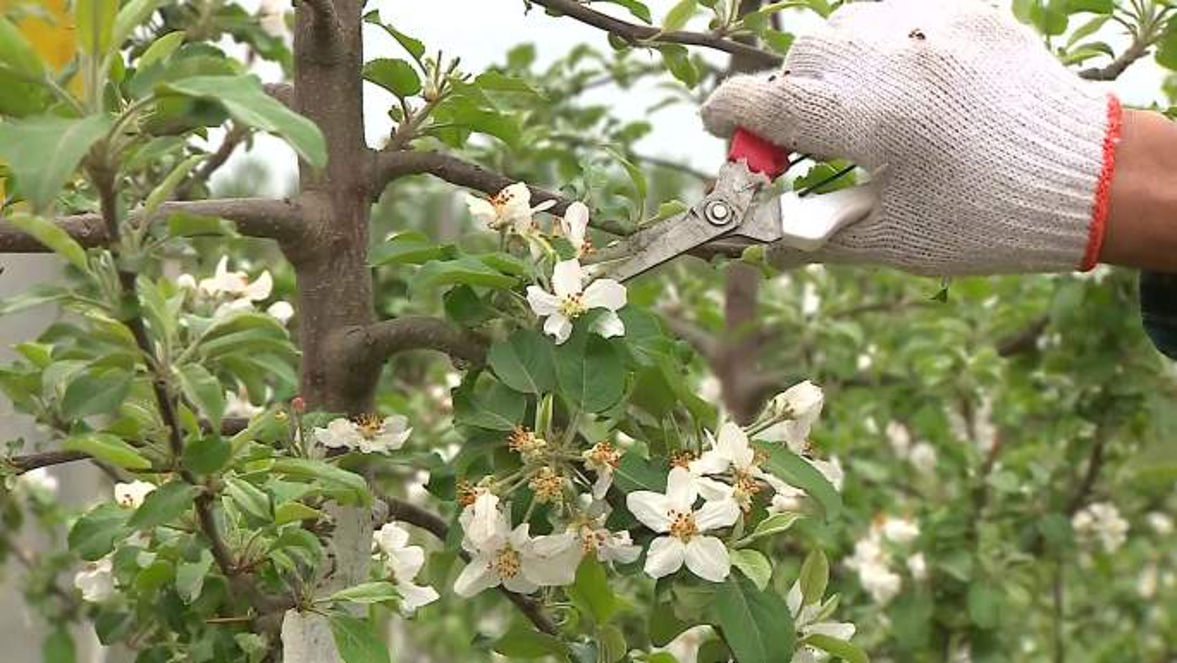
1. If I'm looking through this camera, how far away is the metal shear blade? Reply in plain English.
About 95.2 centimeters from the camera.
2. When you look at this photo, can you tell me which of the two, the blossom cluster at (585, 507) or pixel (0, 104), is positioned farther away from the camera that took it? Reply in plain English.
The blossom cluster at (585, 507) is the farther one.
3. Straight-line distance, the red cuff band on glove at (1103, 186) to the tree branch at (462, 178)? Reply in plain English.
It's about 27.8 centimeters.
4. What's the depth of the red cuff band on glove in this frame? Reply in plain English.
It's roughly 101.7 centimeters from the lens.
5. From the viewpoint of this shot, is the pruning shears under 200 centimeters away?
Yep
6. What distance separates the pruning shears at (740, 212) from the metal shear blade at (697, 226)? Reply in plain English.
Looks like 1.8 centimeters.
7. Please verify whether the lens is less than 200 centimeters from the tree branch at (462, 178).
Yep
